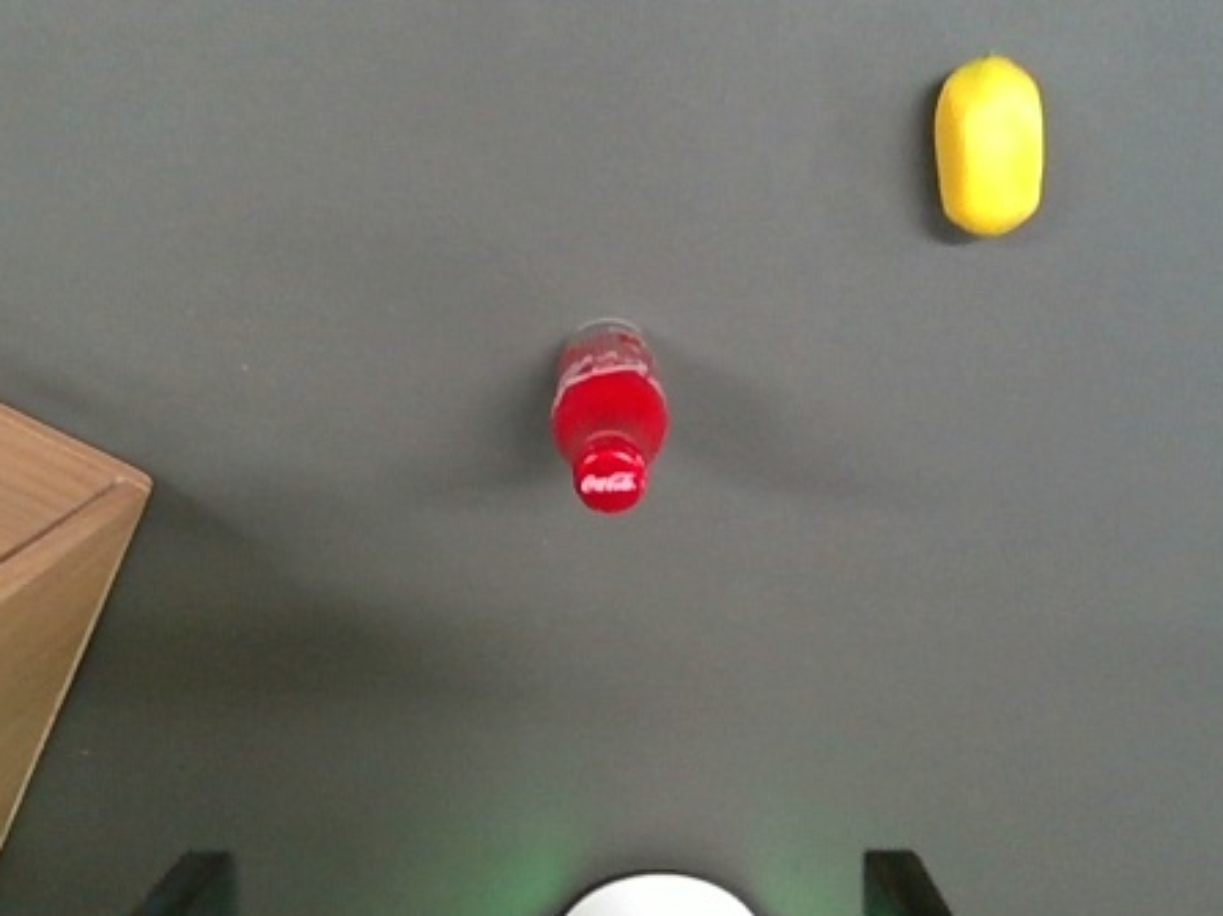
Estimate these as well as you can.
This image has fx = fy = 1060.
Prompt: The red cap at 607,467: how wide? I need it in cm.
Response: Roughly 2.7 cm.

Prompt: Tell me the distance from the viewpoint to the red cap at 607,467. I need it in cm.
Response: The red cap at 607,467 sits about 39.7 cm away.

